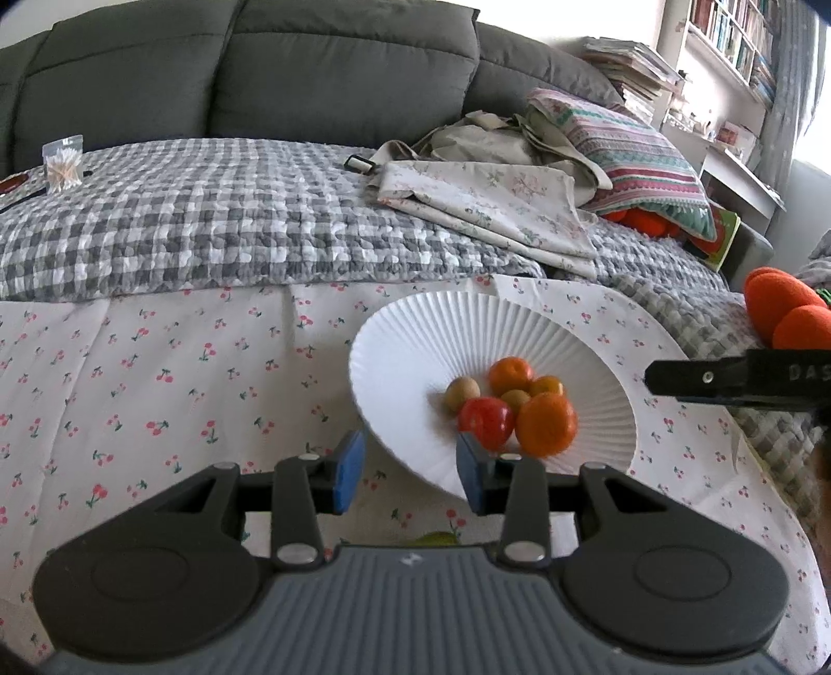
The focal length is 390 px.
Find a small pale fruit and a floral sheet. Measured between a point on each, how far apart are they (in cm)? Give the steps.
Small pale fruit: pixel (463, 388), depth ~ 26.7 cm
Floral sheet: pixel (122, 397), depth ~ 22.5 cm
Difference across the image ~ 24.8 cm
Depth difference = 26.7 - 22.5 = 4.2 cm
Distance = sqrt(difference across the image**2 + depth difference**2) = sqrt(24.8**2 + 4.2**2) = 25.2 cm
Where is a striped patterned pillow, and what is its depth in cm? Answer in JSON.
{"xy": [650, 176], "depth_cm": 55.6}
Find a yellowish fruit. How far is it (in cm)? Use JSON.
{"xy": [546, 383], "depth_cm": 27.0}
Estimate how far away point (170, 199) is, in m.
0.340
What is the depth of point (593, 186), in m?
0.571
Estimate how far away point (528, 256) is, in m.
0.458
